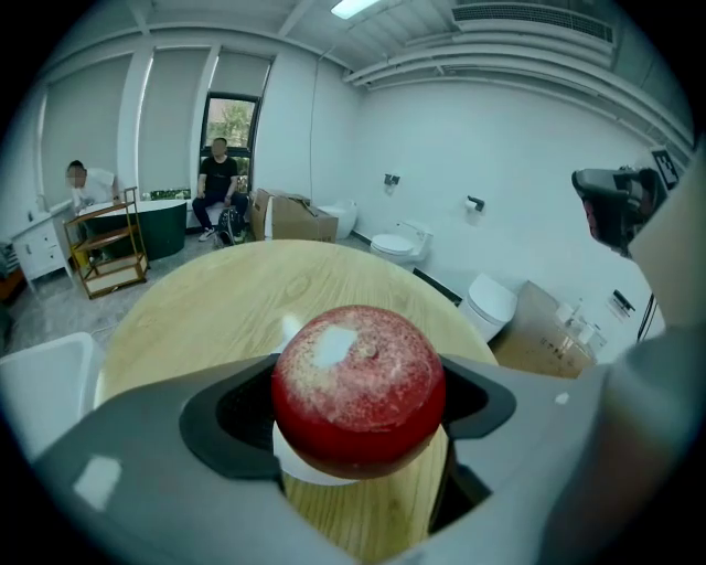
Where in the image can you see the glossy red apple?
(359, 383)

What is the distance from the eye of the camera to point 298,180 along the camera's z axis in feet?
7.532

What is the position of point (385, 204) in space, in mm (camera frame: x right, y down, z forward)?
(428, -1049, 2224)

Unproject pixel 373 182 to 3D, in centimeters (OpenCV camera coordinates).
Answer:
(27.2, -144.3, 228.8)

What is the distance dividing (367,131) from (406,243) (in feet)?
6.673

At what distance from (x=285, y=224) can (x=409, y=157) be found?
1.730 meters

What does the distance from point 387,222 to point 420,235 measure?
752 millimetres

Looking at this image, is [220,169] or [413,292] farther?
[220,169]

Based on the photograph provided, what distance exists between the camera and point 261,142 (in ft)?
5.625

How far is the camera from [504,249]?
4.230ft

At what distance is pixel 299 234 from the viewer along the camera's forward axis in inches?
61.86

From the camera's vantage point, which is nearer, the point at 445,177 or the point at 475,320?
the point at 475,320

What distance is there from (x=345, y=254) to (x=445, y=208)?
176.4 cm

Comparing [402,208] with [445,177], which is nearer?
[445,177]

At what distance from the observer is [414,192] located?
1.876m

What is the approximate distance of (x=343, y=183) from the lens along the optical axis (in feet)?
8.873

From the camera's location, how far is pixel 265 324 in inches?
8.12

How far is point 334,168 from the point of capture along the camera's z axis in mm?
2469
